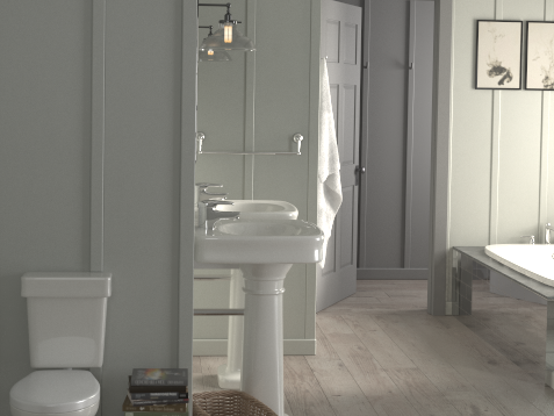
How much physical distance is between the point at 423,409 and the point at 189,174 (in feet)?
5.87

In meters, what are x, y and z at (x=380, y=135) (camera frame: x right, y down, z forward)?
(0.82, -0.58, 8.13)

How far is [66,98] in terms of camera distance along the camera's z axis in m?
3.82

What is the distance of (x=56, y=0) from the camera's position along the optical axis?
3773 mm

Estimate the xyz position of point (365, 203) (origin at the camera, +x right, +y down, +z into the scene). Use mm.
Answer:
(696, -35, 8165)

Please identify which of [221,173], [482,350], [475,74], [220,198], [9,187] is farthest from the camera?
[475,74]

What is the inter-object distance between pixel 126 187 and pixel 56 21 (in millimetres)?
676

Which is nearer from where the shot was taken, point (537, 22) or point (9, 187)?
point (9, 187)

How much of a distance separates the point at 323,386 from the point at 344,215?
7.47ft

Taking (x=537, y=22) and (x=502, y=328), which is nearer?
(x=502, y=328)

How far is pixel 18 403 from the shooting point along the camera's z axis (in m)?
3.46

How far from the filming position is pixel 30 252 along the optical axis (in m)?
3.87

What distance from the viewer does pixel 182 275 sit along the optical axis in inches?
155

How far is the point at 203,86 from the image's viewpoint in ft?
18.4

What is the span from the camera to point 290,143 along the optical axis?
5715 millimetres

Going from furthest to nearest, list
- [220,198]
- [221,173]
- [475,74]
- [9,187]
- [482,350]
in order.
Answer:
[475,74] → [482,350] → [221,173] → [220,198] → [9,187]

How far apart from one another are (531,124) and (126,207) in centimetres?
382

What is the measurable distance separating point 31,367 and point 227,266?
94cm

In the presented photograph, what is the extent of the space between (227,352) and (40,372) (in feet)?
6.89

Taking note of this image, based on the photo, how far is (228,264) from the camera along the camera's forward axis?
4344 millimetres

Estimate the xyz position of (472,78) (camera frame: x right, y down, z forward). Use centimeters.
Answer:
(130, -86, 683)

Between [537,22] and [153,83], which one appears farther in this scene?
[537,22]

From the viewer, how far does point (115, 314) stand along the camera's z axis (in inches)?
155
